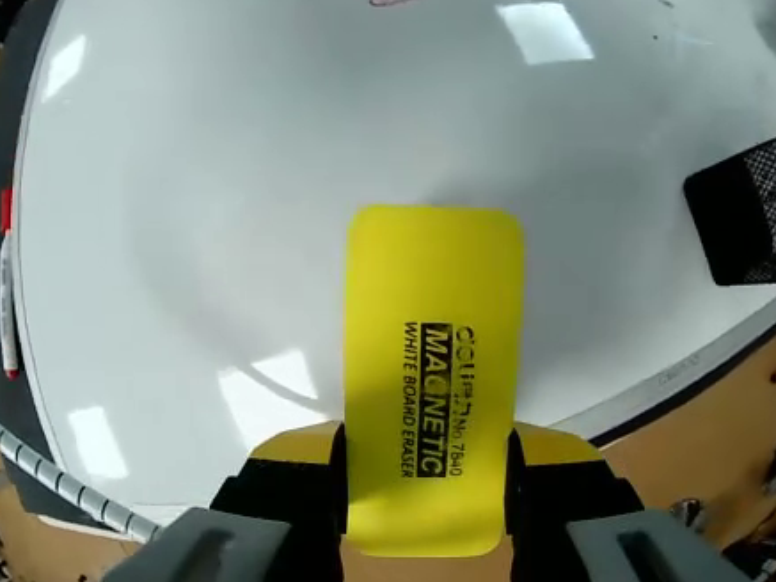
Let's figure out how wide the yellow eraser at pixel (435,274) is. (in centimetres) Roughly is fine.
4

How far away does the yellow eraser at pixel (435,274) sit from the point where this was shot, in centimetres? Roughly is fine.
9

